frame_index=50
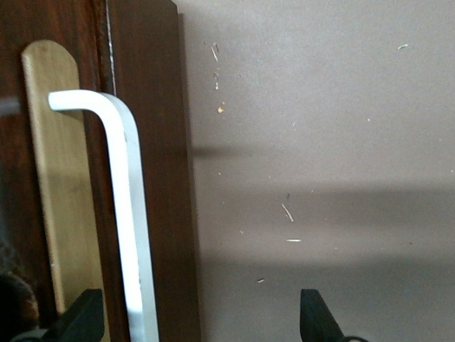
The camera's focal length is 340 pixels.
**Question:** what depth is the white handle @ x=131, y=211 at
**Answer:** about 0.134 metres

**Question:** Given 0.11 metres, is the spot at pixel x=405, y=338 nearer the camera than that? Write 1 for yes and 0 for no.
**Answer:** 0

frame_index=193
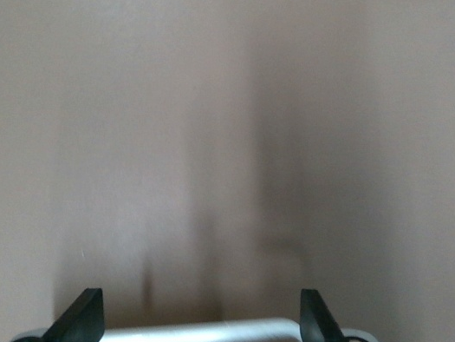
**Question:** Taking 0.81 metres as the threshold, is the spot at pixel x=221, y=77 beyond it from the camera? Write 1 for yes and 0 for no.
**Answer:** 0

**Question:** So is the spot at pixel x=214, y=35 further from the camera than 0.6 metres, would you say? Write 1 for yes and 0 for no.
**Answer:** 0

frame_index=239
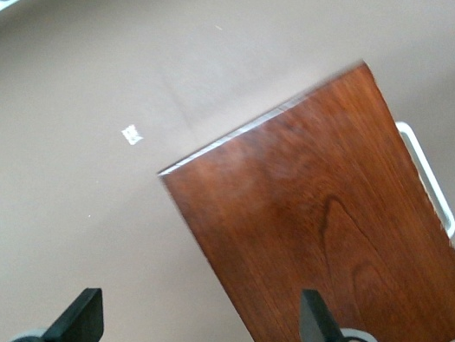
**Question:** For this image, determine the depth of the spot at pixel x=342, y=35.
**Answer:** about 0.549 metres

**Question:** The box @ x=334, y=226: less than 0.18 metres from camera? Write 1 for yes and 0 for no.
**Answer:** 0

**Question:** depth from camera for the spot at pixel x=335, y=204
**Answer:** about 0.374 metres

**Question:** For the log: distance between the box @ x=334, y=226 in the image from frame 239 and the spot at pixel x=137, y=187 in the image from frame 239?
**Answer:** about 0.348 metres

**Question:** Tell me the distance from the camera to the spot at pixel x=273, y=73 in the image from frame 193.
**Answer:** about 0.375 metres

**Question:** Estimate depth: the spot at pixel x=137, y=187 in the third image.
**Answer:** about 0.584 metres

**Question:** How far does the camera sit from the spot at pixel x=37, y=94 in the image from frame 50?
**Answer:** about 0.127 metres

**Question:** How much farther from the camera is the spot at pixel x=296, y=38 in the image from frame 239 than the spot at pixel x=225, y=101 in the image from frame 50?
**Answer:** 0.276 metres

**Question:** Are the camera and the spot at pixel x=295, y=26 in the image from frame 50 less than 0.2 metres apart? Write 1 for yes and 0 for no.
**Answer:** 0

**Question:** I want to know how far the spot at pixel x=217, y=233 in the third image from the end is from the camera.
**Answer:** about 0.293 metres

